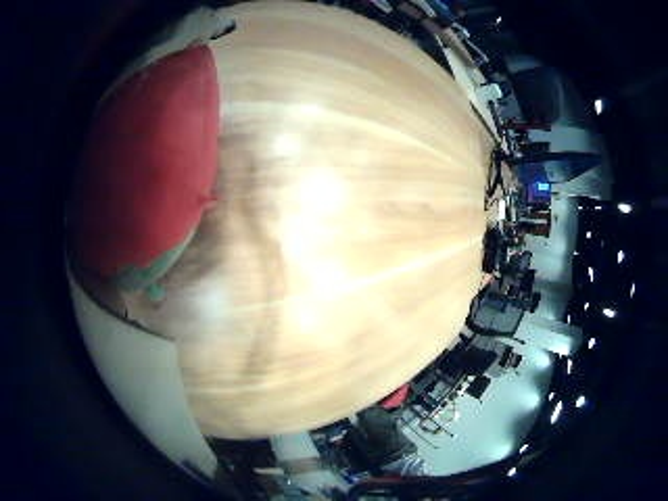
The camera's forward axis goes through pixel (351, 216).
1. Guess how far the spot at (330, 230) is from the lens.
~13.5 cm
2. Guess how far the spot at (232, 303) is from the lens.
~10.0 cm
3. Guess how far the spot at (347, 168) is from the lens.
~13.6 cm
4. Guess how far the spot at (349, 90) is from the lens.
~12.8 cm
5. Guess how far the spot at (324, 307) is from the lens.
~14.0 cm
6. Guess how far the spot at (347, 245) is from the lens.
~14.4 cm
